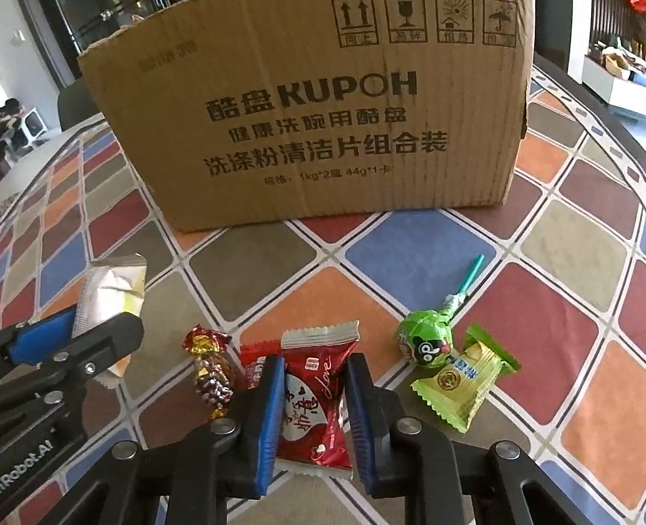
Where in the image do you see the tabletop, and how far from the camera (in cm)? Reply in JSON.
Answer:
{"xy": [579, 313], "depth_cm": 13.7}

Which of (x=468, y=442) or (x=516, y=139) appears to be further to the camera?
(x=516, y=139)

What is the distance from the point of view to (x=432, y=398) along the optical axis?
12.2cm

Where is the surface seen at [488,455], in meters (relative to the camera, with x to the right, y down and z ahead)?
(0.042, 0.048, 0.065)

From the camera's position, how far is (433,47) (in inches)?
4.57

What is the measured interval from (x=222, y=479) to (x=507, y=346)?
136 mm

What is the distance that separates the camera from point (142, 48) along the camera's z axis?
4.58 inches

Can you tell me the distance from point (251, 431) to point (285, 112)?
13.8cm

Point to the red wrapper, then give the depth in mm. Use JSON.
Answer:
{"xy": [315, 398], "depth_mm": 108}

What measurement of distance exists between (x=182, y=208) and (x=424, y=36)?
0.177 metres

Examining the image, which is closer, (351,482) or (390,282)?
(351,482)

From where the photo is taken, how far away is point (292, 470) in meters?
0.111

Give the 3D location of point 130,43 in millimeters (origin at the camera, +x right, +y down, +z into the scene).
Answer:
(-91, -107, 113)

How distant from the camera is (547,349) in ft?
0.430

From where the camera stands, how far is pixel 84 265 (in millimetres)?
240

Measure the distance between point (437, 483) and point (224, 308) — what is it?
152 millimetres

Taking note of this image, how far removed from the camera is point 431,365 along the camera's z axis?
128 mm

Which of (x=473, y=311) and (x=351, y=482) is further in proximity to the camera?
(x=473, y=311)

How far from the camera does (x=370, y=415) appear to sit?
0.261ft
